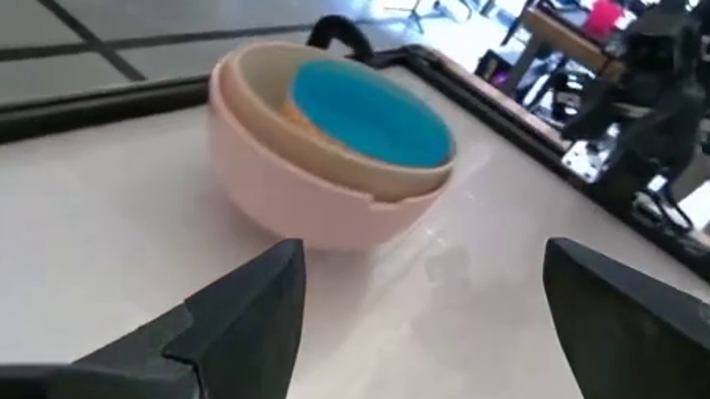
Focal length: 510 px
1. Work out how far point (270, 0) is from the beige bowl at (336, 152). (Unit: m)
2.755
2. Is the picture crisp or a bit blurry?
It's a bit blurry, with soft edges on the objects and the background.
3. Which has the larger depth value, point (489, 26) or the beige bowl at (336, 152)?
point (489, 26)
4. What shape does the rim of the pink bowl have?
Its rim is rounded, looking like an oval from this angle.
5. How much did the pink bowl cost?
I can't tell what the pink bowl cost from a photo.
